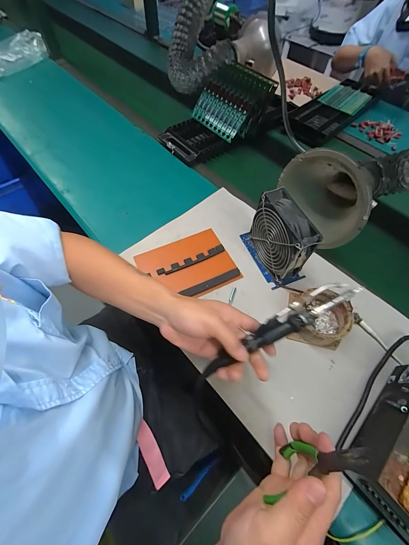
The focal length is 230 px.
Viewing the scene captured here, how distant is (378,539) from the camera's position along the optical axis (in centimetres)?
27.3

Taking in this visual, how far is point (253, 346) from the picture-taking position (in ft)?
0.947

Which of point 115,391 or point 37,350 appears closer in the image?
point 37,350

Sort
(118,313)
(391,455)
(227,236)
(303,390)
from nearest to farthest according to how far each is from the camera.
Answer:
(391,455) → (303,390) → (227,236) → (118,313)

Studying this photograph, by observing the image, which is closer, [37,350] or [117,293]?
[37,350]

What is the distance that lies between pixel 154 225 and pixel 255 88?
43.4 centimetres

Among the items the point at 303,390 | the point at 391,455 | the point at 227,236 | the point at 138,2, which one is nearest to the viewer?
the point at 391,455

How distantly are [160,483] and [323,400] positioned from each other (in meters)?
0.363

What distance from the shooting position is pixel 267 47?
0.704 m

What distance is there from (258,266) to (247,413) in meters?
0.250

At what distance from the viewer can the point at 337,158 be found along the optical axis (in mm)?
361

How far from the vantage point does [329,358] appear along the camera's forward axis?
372 mm

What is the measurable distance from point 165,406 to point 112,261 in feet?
1.207

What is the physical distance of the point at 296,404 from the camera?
33.5 centimetres

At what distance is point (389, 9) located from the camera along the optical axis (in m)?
0.791

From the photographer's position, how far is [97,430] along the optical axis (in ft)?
0.932

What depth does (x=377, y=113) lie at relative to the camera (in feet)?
2.515

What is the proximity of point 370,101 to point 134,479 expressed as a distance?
1208mm

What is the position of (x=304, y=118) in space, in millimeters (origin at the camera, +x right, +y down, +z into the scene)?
(307, -471, 712)

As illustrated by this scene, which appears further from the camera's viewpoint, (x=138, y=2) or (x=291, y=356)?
(x=138, y=2)

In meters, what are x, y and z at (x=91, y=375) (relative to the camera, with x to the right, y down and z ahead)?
(-0.161, 0.147, 0.332)

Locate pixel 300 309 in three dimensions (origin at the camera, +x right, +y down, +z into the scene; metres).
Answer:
(0.118, 0.045, 0.287)

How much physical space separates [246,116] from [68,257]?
534 millimetres
